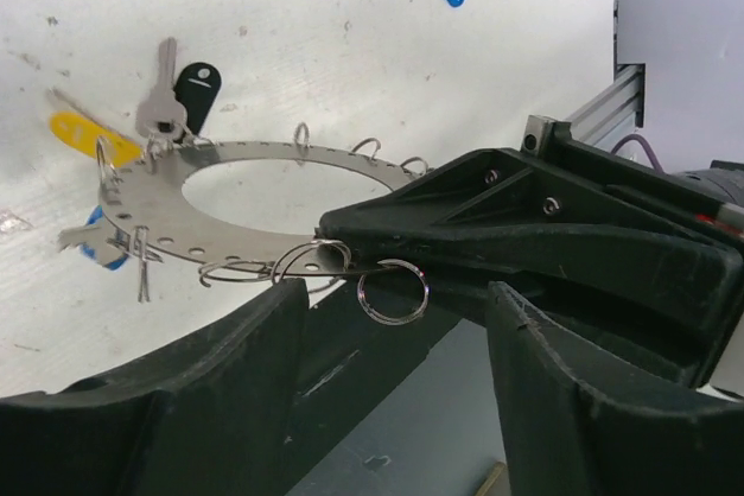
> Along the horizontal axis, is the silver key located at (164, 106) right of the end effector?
No
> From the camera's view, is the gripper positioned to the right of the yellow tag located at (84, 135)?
Yes
